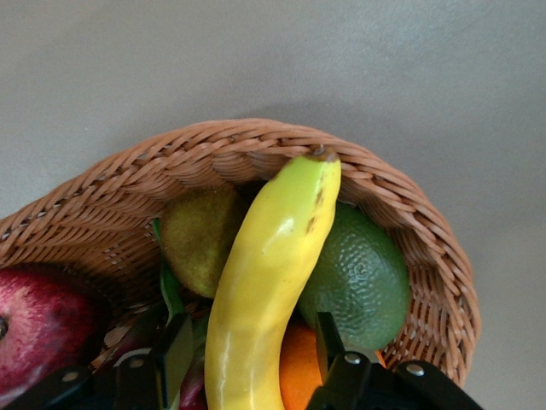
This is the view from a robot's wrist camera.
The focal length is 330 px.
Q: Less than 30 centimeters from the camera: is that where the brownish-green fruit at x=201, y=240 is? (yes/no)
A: yes
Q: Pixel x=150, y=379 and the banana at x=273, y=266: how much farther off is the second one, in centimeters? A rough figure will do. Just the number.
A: 4
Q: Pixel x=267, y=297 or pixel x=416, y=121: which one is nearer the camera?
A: pixel x=267, y=297
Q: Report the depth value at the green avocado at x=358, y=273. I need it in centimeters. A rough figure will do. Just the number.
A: 16
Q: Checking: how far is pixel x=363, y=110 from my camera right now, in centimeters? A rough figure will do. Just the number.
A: 21
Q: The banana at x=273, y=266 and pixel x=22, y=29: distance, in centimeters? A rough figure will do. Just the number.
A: 22
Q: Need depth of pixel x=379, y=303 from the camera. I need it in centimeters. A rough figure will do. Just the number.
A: 16
